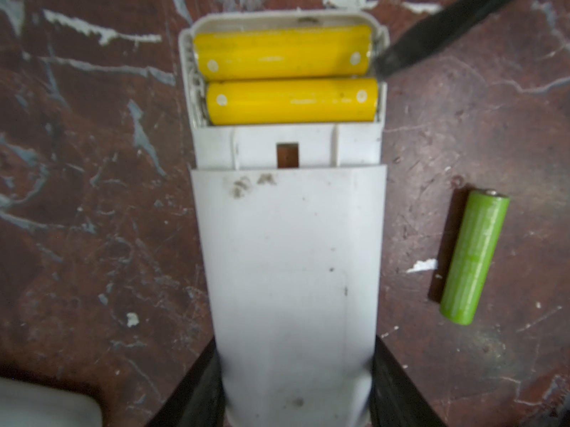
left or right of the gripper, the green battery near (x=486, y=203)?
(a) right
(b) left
a
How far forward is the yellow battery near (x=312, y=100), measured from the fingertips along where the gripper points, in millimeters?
6 mm
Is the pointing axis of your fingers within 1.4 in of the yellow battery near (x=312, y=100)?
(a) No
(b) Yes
a
